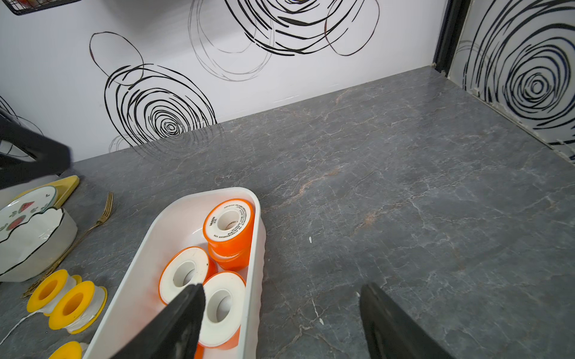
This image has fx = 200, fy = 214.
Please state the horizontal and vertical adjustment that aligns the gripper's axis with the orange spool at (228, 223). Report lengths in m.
Left by 0.074 m; down by 0.085 m
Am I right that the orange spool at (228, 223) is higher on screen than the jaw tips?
Yes
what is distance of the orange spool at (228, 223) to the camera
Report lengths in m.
About 0.274 m
